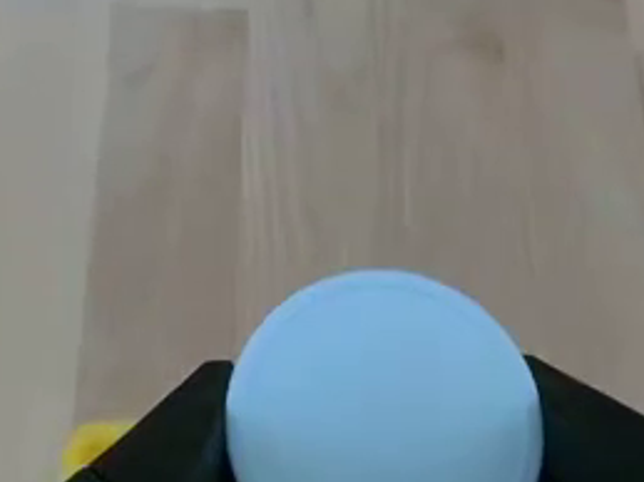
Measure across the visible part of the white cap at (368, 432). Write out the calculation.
True size ~ 3.4 cm
Opposite edges: (227, 432), (540, 432)
Size in pixels = 540 - 227 = 313 px
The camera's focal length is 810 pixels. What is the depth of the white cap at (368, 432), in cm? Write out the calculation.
Distance = focal length * true size / size in pixels = 810 * 3.4 / 313 = 8.8 cm
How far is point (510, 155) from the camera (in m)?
0.273
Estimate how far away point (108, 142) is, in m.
0.275
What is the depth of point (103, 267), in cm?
25.7
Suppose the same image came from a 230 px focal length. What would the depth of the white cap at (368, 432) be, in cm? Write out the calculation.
Distance = focal length * true size / size in pixels = 230 * 3.4 / 313 = 2.5 cm
